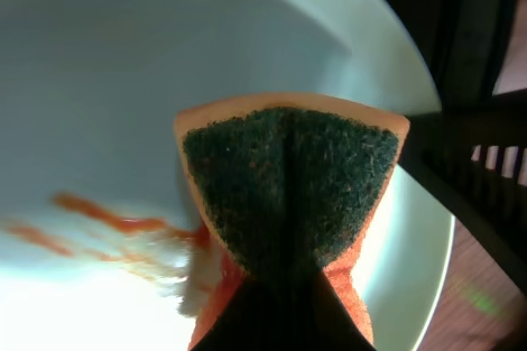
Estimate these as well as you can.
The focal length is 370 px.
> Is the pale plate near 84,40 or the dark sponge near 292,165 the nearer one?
The dark sponge.
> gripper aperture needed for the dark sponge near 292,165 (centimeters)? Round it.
About 4 centimeters.
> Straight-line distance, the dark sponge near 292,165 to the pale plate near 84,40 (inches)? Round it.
The distance is about 3 inches.
